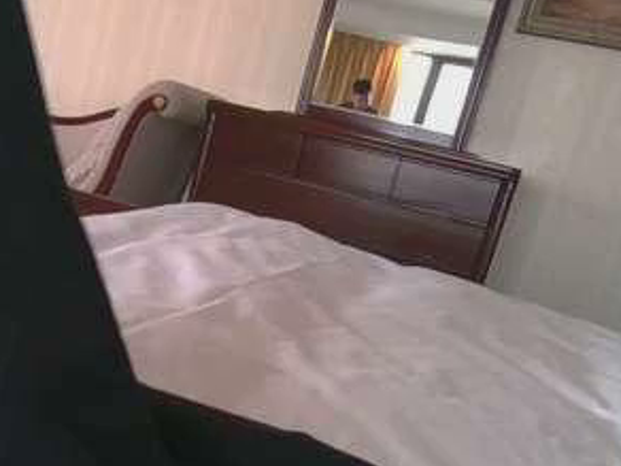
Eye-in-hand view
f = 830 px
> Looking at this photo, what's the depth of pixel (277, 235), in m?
It's 1.415 m away.
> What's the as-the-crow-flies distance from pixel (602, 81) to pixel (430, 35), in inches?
Roughly 25.6 in.
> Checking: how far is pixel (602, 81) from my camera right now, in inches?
I'd estimate 134.2 in.
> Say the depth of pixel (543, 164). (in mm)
Approximately 3457 mm.
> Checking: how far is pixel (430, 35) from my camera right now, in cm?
That's 350.3 cm.
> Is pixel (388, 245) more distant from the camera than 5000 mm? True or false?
False
